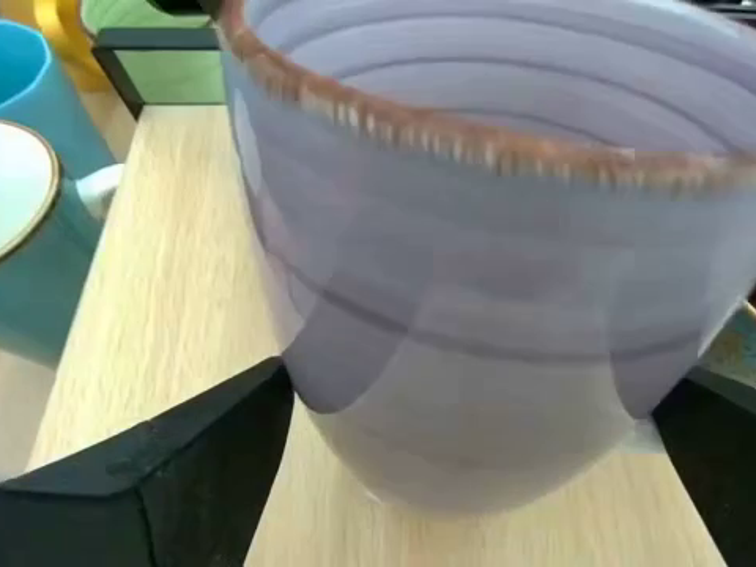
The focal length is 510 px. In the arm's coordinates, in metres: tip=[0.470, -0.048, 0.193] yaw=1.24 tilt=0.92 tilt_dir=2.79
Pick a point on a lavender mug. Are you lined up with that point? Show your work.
Lavender mug: pixel (539, 166)
Where the gripper would land if lowered vertically: (462, 441)
Gap right in the picture ≈ -0.003 m
Gap up in the picture ≈ -0.010 m (measured parallel to the ground, though from here the point appears above the landing spot)
Picture right, in the arm's axes = (cos(yaw), sin(yaw)) = (cos(1.24), sin(1.24)) = (0.325, 0.946)
Picture up, in the arm's axes = (-sin(yaw), cos(yaw)) = (-0.946, 0.325)
Move = gap right × picture right + gap up × picture up = -0.003 × (0.325, 0.946) + (-0.010) × (-0.946, 0.325) = (0.008, -0.006) m
Goal = tip + move = (0.470, -0.048) + (0.008, -0.006) = (0.478, -0.054) m
Distance to move = √(0.008² + (-0.006)²) = 0.010 m
Lined up (within 0.02 m)? 0.010 < 0.02, so yes
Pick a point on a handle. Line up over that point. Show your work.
Handle: pixel (95, 188)
Where the gripper would land if lowered vertically: (462, 441)
Gap right in the picture ≈ -0.171 m
Gap up in the picture ≈ 0.129 m
Picture right, in the arm's axes = (cos(yaw), sin(yaw)) = (cos(1.24), sin(1.24)) = (0.325, 0.946)
Picture up, in the arm's axes = (-sin(yaw), cos(yaw)) = (-0.946, 0.325)
Move = gap right × picture right + gap up × picture up = -0.171 × (0.325, 0.946) + 0.129 × (-0.946, 0.325) = (-0.178, -0.120) m
Goal = tip + move = (0.470, -0.048) + (-0.178, -0.120) = (0.292, -0.168) m
Distance to move = √((-0.178)² + (-0.120)²) = 0.215 m
Lined up already (within 0.02 m)? 0.215 ≥ 0.02, so no
